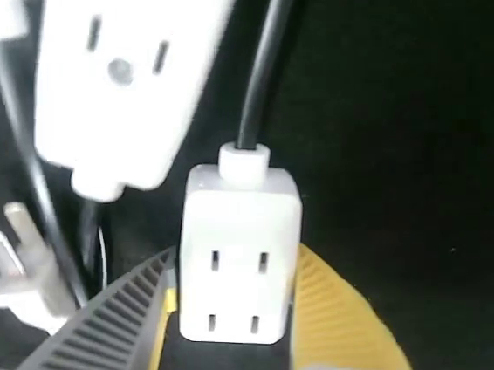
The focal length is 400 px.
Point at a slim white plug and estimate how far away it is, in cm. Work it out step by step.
Pixel: (243, 208)
Edge pixels: (182, 239), (296, 248)
Apparent size = √((296 - 182)² + (248 - 239)²) = 114 px
Physical size ≈ 2.8 cm
Distance = focal length · physical size / apparent size = 400 · 2.8 / 114 = 9.8 cm
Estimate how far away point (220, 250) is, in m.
0.10
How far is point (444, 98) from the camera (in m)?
0.10
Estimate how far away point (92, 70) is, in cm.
7.3
